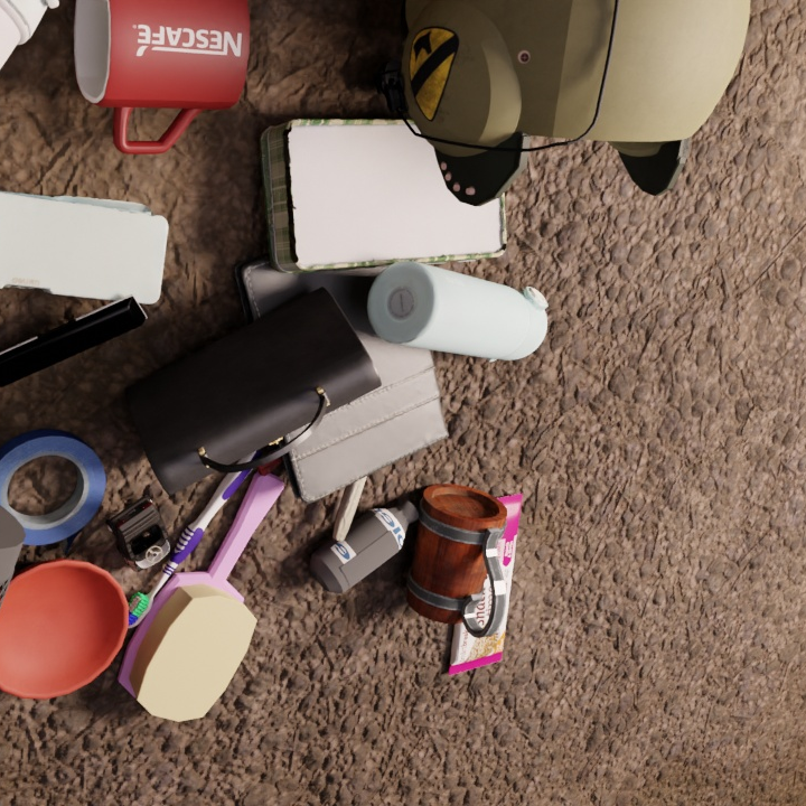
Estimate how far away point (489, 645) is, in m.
1.043
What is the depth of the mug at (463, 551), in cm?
95.8
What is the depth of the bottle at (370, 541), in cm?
93.9
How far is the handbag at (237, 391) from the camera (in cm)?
72.1
